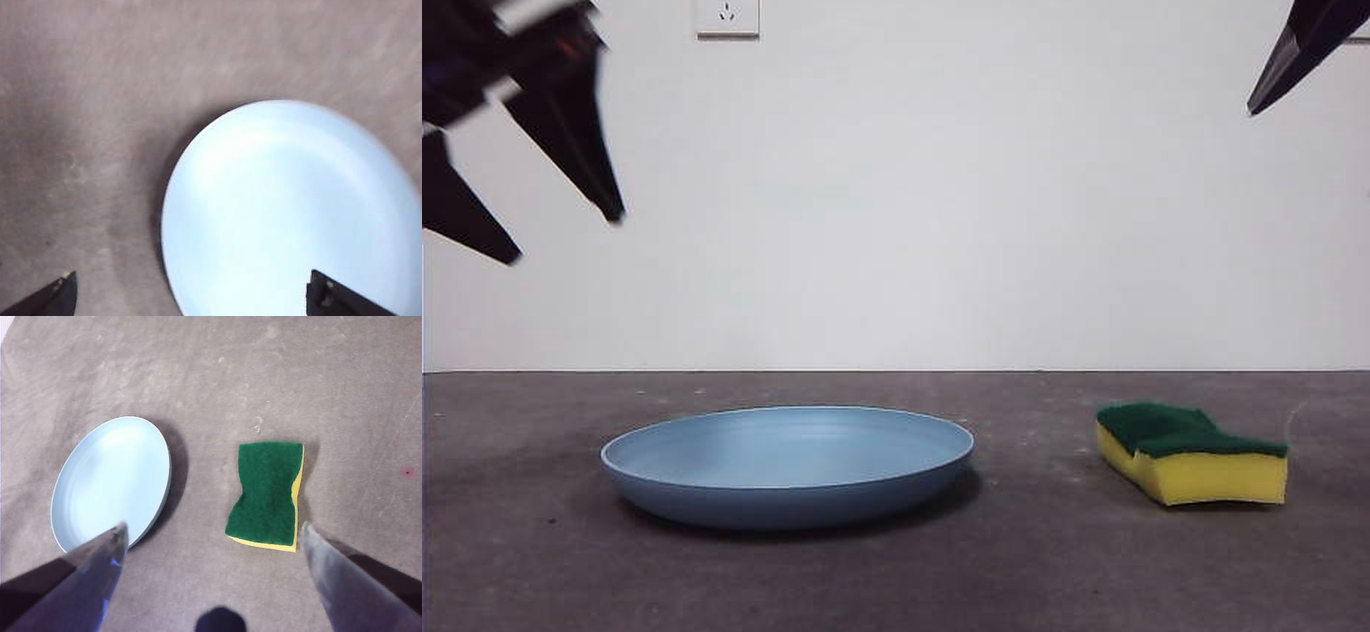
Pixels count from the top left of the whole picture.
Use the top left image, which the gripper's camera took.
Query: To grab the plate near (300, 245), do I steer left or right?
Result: Pretty sure it's right.
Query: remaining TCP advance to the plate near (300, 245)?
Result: Close to 6.1 inches.
